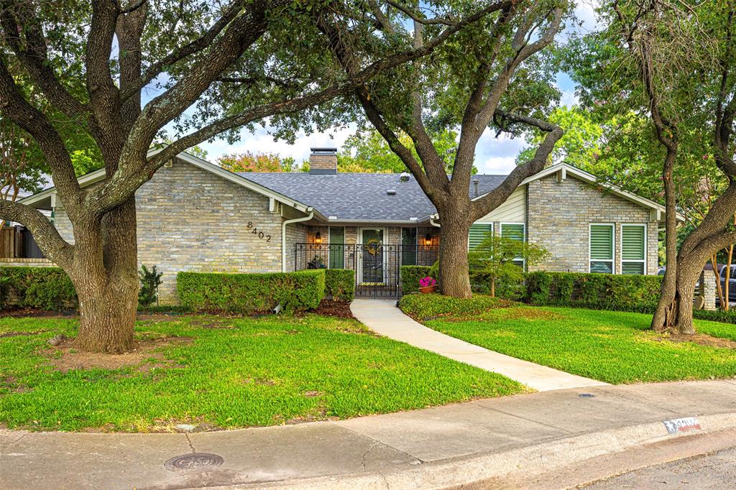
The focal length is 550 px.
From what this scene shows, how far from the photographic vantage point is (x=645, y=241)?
1816 cm

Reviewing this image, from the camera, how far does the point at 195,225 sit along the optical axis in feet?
50.7

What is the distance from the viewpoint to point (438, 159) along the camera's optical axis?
1511cm

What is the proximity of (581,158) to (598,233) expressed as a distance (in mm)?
21097

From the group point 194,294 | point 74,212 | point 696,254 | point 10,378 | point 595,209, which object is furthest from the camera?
point 595,209

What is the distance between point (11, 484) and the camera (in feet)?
13.1

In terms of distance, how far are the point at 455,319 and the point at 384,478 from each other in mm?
9561

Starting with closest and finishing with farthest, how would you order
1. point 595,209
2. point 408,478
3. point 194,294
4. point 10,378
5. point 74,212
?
point 408,478, point 10,378, point 74,212, point 194,294, point 595,209

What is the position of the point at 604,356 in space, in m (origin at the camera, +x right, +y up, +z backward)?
(3.95, -1.86, -9.24)

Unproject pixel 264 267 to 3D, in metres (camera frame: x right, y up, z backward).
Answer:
(-2.90, -0.63, -15.41)

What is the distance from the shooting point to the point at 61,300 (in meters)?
14.3

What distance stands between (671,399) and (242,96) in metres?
11.1

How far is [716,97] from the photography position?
1277cm

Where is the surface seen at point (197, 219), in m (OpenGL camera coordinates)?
(-4.77, 0.71, -15.46)

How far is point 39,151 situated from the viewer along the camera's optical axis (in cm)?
1742

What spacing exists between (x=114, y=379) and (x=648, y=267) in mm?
16691

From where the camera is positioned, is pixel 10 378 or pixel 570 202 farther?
pixel 570 202

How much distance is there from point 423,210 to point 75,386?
1542 cm

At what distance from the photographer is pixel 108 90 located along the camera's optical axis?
886 cm

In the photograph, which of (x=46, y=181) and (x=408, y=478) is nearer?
(x=408, y=478)

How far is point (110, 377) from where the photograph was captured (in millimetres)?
7156

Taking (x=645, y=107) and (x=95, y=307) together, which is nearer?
(x=95, y=307)

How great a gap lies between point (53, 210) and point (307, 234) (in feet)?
26.6
